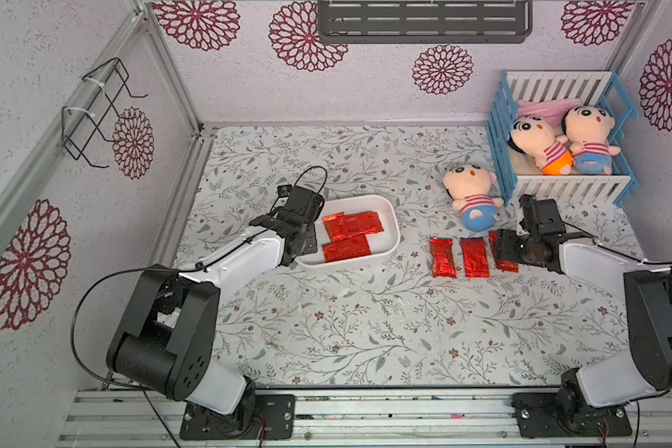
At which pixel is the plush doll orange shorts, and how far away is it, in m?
(535, 137), 1.030 m
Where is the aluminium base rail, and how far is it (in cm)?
(102, 417), 76.5 cm
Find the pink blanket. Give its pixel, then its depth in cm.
(553, 112), 111.7 cm
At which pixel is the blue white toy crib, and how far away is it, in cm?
(557, 137), 105.4 cm
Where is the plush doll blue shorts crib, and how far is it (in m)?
(588, 128), 1.020 m
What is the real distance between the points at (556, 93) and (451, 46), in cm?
31.0
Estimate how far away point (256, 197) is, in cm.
107.6
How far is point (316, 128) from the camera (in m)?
1.241
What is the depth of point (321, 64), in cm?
113.1
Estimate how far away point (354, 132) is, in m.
1.231
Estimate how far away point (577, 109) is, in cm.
102.8
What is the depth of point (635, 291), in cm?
48.4
